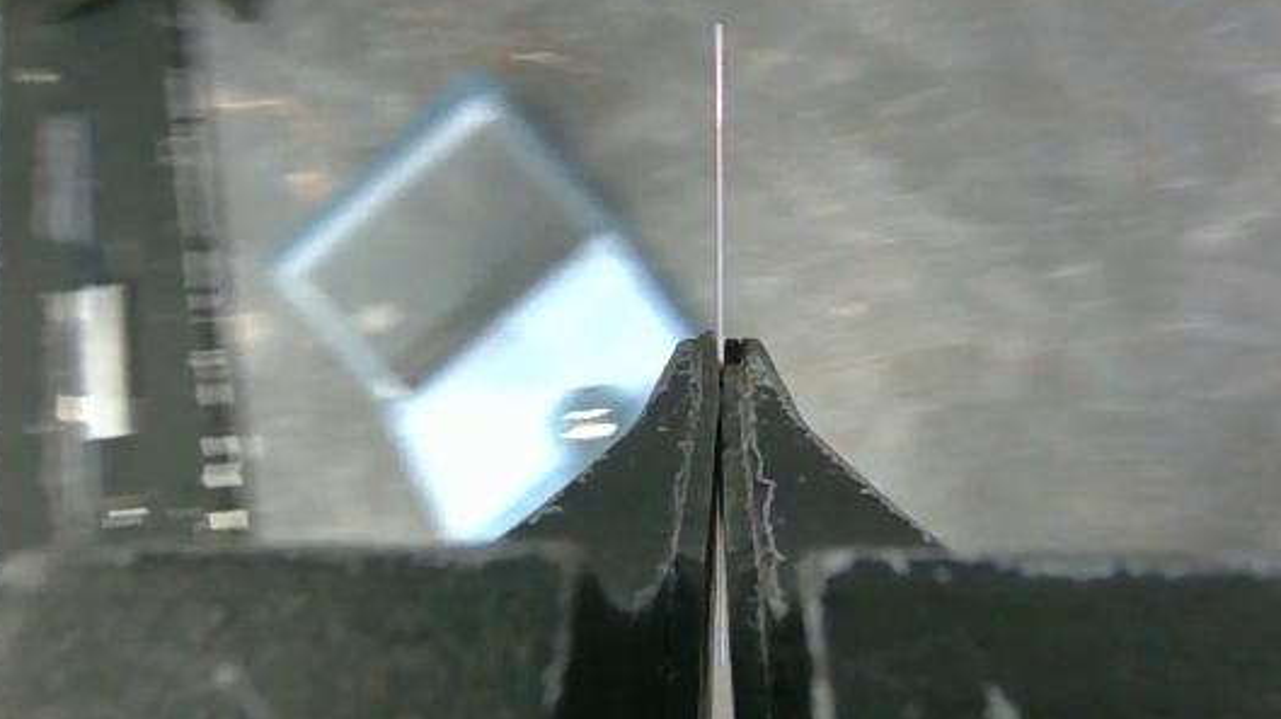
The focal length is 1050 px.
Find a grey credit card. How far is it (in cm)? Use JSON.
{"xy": [463, 274], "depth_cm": 35.8}
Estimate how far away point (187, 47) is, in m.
0.477
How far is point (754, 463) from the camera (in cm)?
9.6
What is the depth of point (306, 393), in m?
0.382
